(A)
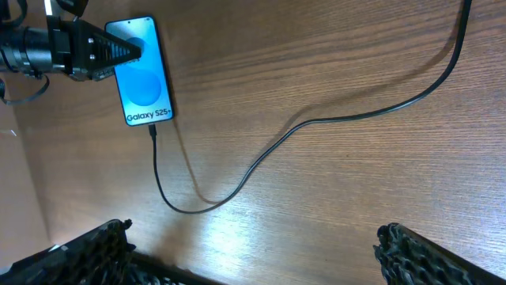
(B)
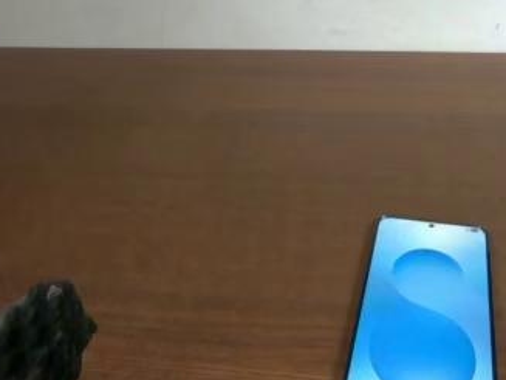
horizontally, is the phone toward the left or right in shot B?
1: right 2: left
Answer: 1
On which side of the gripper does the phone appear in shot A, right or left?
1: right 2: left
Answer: 2
